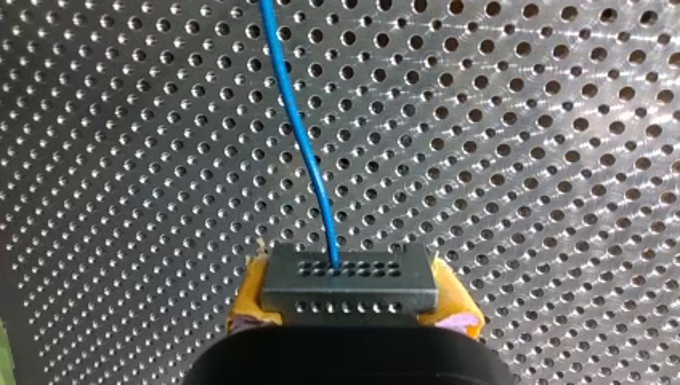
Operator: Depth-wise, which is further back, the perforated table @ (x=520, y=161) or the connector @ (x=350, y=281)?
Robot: perforated table
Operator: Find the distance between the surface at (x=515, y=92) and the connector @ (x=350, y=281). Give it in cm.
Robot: 21.6
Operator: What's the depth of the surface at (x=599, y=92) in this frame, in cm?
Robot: 27.5
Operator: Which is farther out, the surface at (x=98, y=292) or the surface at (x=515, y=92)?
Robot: surface at (x=98, y=292)
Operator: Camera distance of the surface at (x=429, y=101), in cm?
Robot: 29.6
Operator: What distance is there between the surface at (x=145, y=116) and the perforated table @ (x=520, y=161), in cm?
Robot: 25.5
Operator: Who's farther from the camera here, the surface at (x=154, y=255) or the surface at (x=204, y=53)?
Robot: surface at (x=154, y=255)
